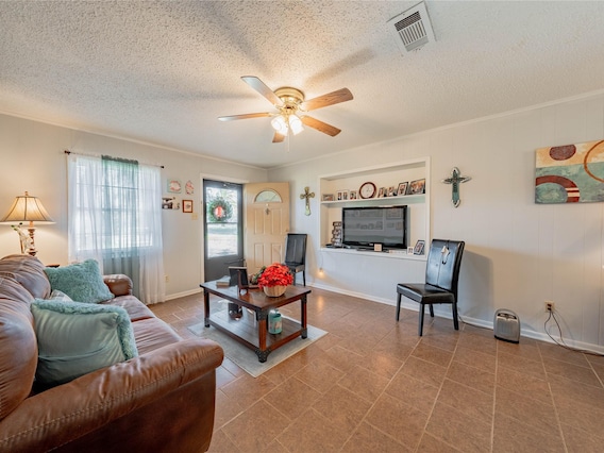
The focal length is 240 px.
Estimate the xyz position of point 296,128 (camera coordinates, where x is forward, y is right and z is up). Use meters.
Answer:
(2.08, -0.05, 0.84)

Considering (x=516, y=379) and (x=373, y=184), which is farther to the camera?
(x=373, y=184)

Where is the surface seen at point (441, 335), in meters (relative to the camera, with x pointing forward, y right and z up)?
(2.51, 1.47, -1.14)

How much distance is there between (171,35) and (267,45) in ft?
1.93

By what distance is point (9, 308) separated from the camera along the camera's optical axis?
93 centimetres

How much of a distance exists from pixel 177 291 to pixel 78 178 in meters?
1.99

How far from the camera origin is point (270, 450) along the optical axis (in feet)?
4.27

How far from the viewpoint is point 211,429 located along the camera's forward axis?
3.89 ft

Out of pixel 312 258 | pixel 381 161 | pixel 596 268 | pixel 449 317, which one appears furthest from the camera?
pixel 312 258

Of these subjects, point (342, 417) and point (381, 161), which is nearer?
point (342, 417)

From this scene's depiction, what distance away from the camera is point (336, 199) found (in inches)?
164

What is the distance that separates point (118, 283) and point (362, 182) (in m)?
3.49

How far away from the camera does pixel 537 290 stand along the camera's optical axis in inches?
95.2

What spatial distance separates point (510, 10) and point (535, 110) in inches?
62.7

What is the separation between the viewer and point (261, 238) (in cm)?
466

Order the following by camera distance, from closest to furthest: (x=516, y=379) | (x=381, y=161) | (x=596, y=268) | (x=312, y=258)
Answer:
(x=516, y=379)
(x=596, y=268)
(x=381, y=161)
(x=312, y=258)

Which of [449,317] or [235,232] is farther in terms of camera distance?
[235,232]

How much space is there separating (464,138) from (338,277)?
2590 millimetres

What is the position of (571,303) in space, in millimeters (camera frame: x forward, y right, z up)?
(2261, 2577, -737)

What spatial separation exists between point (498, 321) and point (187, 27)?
11.7 ft

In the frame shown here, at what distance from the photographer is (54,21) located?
1.43 meters

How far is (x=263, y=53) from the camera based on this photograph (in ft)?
5.44

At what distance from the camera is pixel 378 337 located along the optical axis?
2.48m
